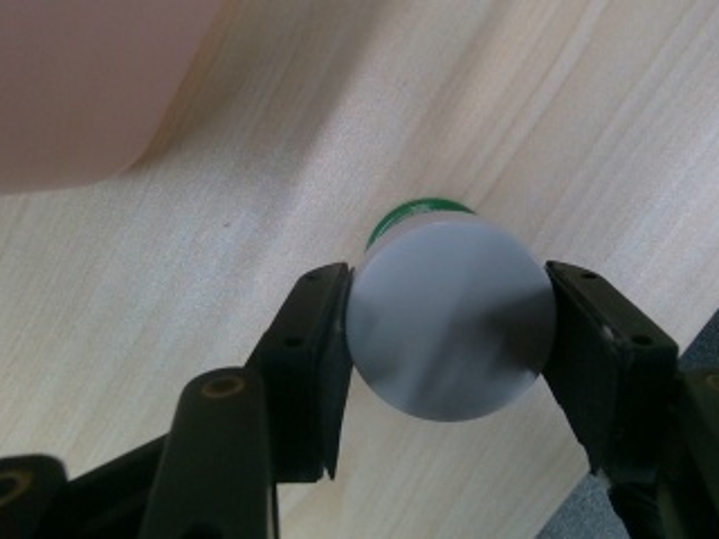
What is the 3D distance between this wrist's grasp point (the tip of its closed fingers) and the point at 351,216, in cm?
4.0

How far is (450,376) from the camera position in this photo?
8.8 cm

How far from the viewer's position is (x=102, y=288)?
145 millimetres

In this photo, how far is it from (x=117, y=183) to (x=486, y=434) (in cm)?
13.1

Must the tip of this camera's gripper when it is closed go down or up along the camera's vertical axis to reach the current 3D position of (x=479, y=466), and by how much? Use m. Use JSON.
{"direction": "down", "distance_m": 0.057}

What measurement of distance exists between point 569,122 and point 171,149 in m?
0.11

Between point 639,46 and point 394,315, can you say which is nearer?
point 394,315

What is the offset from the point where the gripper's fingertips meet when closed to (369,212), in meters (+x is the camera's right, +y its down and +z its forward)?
(-0.017, -0.022, 0.025)

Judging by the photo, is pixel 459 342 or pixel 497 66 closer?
pixel 459 342

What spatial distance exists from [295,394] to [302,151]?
0.08 metres

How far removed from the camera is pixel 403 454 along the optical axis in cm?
15.4

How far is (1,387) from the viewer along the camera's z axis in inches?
6.03

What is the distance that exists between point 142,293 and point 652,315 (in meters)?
0.15

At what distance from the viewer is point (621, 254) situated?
13.7 cm

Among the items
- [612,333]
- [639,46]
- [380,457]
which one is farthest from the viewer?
[380,457]

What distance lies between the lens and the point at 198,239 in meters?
0.14

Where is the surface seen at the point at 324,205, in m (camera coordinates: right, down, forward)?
(-0.009, -0.018, 0.137)

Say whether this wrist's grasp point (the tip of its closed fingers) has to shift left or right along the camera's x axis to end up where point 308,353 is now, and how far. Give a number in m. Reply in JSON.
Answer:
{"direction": "left", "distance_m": 0.027}

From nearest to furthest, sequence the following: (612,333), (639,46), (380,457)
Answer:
(612,333)
(639,46)
(380,457)

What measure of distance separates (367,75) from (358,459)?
4.52 inches

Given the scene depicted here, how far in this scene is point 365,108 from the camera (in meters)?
0.13

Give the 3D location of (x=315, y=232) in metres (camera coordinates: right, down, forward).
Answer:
(-0.012, -0.010, 0.138)

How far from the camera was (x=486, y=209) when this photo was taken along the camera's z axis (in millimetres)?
135

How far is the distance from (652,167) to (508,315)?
0.265 ft

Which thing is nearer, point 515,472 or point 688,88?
point 688,88

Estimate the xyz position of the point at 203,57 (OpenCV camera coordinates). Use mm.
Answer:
(-40, -55, 129)

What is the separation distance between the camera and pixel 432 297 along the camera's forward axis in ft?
0.28
